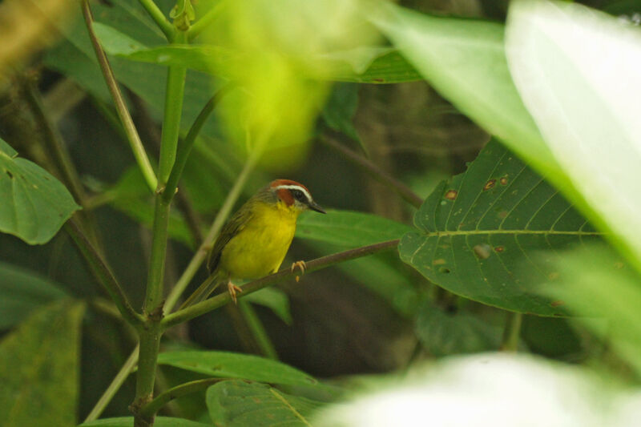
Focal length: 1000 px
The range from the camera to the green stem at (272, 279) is 62 cm.
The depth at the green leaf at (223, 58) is 45 cm.
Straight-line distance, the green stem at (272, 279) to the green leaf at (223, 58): 20 cm.
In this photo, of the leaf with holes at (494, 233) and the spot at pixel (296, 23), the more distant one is the leaf with holes at (494, 233).
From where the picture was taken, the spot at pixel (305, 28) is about 34 cm away.
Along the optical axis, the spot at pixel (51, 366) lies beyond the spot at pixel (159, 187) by 28 cm.
